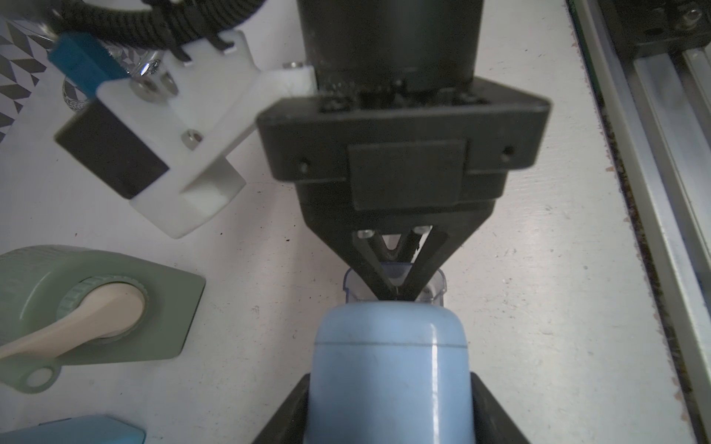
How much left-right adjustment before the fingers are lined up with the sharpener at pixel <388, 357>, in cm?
About 0.3 cm to the right, I think.
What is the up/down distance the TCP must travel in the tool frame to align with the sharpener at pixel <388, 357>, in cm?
Around 2.6 cm up, I think.
